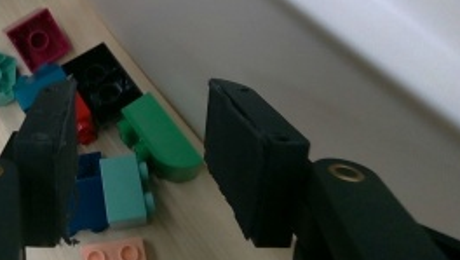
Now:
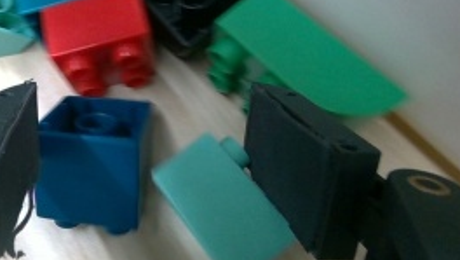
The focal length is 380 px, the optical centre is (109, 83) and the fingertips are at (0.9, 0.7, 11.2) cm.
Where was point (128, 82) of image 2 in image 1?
[83, 142]
